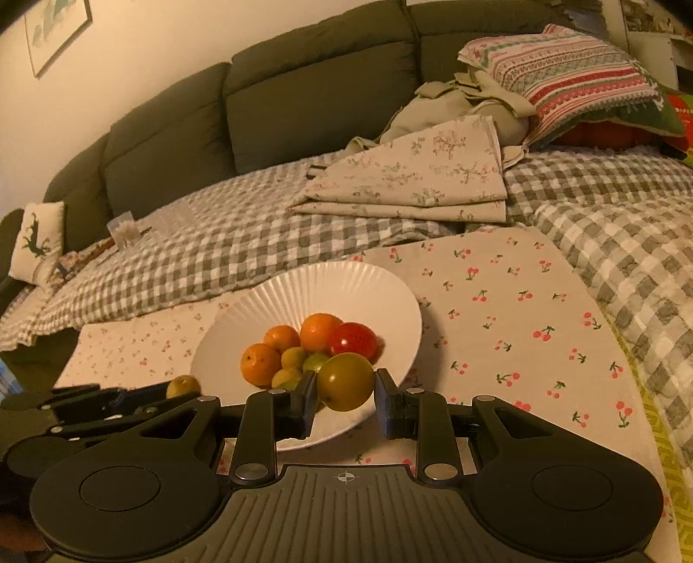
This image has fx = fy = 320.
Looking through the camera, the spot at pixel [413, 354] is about 22.0 centimeters away.
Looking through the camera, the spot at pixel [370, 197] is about 40.9 centimeters away.
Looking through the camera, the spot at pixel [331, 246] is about 40.4 centimeters away.
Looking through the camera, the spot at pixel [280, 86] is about 76.4 centimeters away.
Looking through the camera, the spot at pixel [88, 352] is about 45.2 centimeters away.
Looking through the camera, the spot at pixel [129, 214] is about 63.7 centimeters away.
